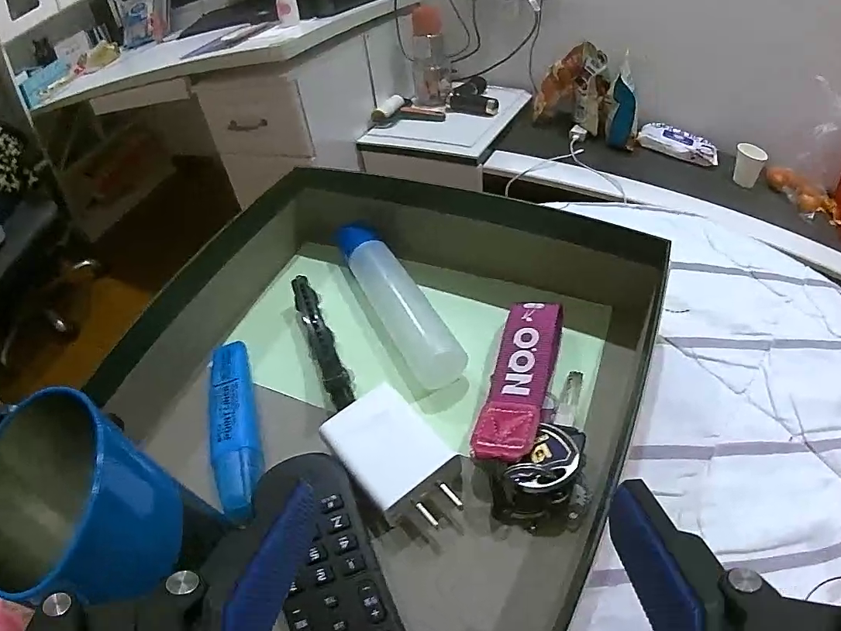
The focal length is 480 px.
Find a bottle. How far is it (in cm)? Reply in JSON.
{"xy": [415, 326], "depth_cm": 23.5}
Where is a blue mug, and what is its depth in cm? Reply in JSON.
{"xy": [70, 508], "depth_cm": 11.6}
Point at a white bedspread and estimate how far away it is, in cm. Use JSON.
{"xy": [794, 435], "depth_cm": 21.1}
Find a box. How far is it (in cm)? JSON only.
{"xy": [488, 596], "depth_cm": 17.7}
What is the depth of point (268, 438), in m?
0.226
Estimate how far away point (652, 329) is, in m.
0.188
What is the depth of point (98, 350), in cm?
124.7
